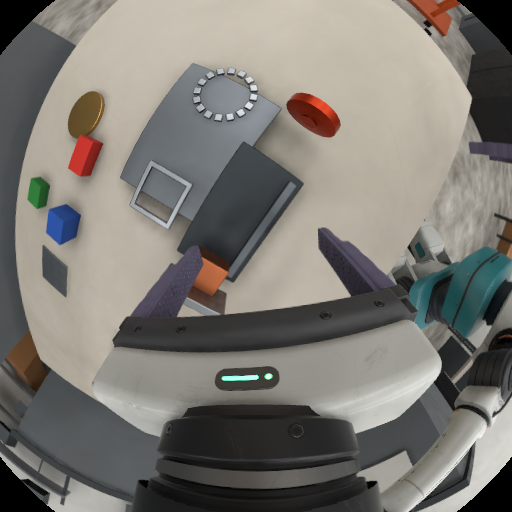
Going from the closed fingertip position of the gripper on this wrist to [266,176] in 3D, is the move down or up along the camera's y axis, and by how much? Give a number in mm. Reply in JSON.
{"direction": "up", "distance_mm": 94}

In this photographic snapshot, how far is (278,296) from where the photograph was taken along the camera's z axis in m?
0.339

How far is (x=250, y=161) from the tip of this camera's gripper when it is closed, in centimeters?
11.5

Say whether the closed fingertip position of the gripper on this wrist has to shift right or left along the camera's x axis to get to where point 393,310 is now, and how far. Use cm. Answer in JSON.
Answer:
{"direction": "right", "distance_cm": 5.1}

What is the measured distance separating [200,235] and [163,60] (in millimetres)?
300

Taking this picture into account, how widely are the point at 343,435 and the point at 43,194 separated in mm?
505

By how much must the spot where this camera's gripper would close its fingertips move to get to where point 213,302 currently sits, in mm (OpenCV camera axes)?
(-59, 71, 41)

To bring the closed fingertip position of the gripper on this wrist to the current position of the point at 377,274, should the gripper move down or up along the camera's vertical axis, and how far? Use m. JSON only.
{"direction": "down", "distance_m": 0.021}

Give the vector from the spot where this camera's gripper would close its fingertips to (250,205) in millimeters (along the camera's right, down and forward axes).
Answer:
(-10, -57, 47)

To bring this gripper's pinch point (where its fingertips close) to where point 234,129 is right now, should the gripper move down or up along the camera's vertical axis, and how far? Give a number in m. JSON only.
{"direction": "up", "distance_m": 0.153}

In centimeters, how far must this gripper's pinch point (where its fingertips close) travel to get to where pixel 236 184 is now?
9.5

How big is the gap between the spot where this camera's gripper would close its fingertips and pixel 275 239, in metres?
0.096

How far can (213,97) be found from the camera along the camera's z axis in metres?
0.195

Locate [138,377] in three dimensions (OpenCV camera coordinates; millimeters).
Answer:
(-41, 42, 50)

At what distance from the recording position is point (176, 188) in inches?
9.41

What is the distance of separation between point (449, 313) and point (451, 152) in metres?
0.395

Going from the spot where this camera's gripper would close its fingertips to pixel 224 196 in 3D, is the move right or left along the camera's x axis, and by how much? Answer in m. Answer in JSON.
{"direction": "left", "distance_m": 0.044}

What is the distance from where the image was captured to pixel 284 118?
9.05 inches

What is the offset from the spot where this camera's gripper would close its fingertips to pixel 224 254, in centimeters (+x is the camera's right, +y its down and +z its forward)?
(-4.8, 0.8, 7.1)

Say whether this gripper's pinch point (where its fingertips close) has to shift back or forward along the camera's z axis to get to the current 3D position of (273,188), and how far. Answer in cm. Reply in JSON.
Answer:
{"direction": "forward", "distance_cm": 4.0}
